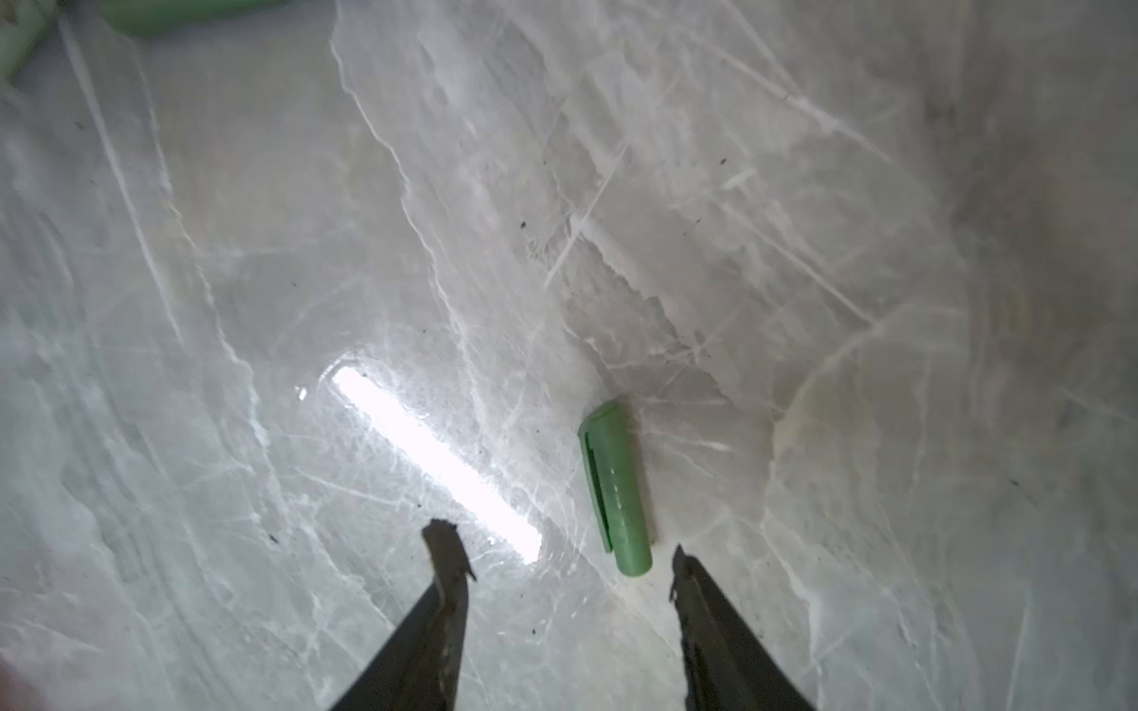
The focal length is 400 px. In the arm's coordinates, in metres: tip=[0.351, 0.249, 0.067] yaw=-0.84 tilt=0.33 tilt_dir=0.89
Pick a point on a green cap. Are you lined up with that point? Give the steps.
Green cap: pixel (602, 433)
Where the gripper would land: (571, 475)
Error right in the image ≈ 0.011 m
Error up in the image ≈ 0.018 m
Image right, in the arm's axes = (cos(yaw), sin(yaw)) = (cos(-0.84), sin(-0.84)) = (0.667, -0.745)
Image up, in the arm's axes = (-sin(yaw), cos(yaw)) = (0.745, 0.667)
Move = error right * image right + error up * image up = 0.011 * (0.667, -0.745) + 0.018 * (0.745, 0.667) = (0.021, 0.004) m
New position = tip + move = (0.351, 0.249) + (0.021, 0.004) = (0.372, 0.253) m
Distance to move = sqrt(0.021^2 + 0.004^2) = 0.021 m
Lined up (within 0.02 m)? 0.021 >= 0.02, so no
